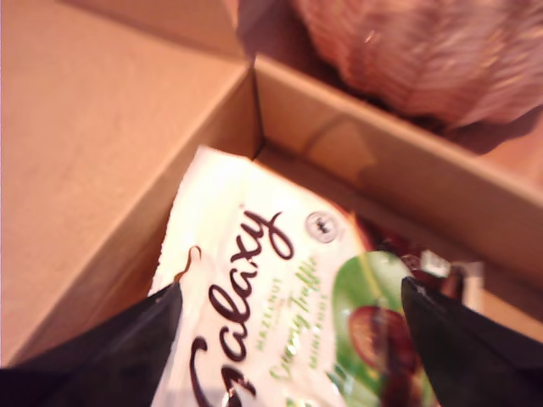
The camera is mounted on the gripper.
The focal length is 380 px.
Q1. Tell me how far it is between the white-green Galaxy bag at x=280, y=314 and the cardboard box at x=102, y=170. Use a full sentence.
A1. In the real scene, the white-green Galaxy bag at x=280, y=314 and the cardboard box at x=102, y=170 are separated by 87 mm, point to point.

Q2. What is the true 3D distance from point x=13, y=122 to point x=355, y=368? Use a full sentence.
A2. The distance from point x=13, y=122 to point x=355, y=368 is 173 mm.

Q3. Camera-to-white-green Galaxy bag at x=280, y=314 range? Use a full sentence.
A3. The distance from the camera to the white-green Galaxy bag at x=280, y=314 is 136 mm.

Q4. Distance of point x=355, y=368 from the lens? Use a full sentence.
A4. The estimated depth of point x=355, y=368 from the camera is 135 mm.

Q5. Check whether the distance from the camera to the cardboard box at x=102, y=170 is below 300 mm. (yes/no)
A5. yes

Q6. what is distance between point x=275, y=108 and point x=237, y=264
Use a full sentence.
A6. The actual distance between point x=275, y=108 and point x=237, y=264 is close to 76 mm.

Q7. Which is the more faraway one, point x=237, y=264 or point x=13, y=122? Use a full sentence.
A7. Between point x=237, y=264 and point x=13, y=122, the greater distance from the camera belongs to point x=13, y=122.

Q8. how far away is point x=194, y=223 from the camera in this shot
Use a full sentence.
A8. In this image, the depth of point x=194, y=223 is roughly 152 mm.

